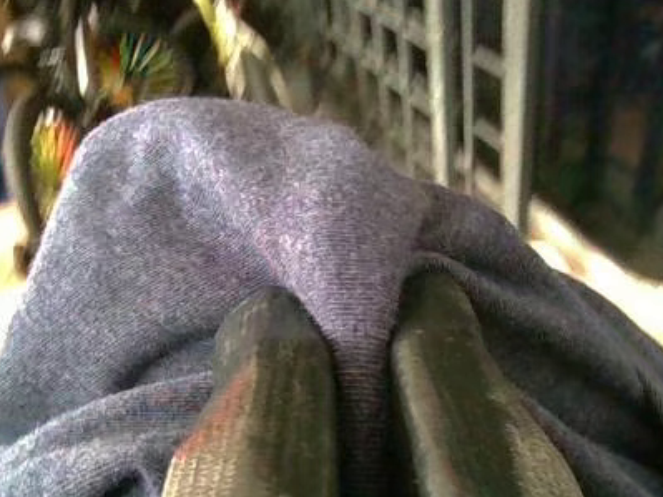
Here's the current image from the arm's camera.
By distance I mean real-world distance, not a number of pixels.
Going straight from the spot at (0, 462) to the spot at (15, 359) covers 0.019 m.
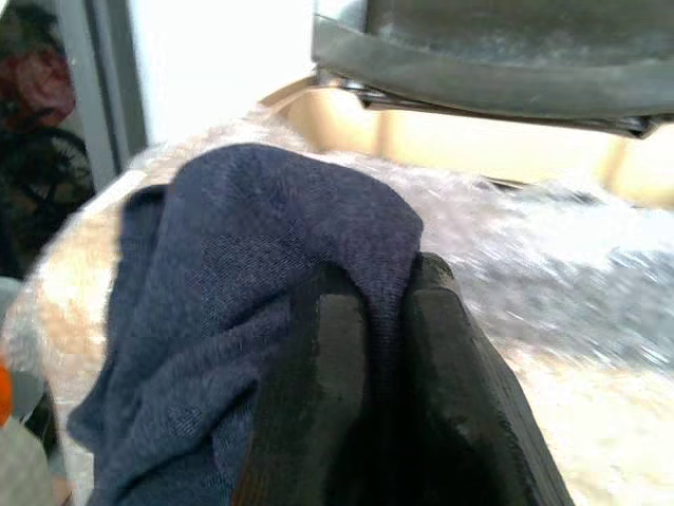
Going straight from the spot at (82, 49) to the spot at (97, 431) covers 0.702 m.
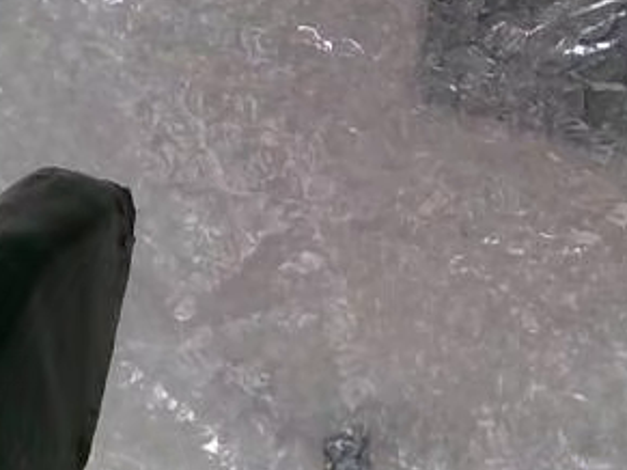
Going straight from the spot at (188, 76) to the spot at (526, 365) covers 0.107 m.
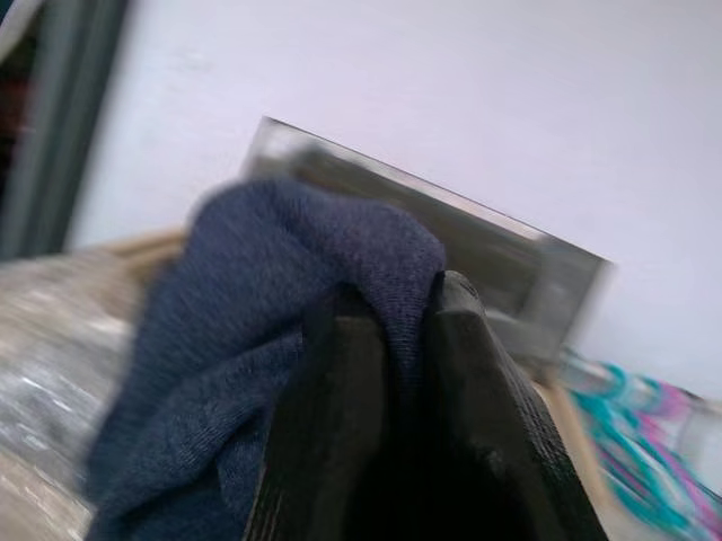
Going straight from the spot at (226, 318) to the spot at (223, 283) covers 0.008 m.
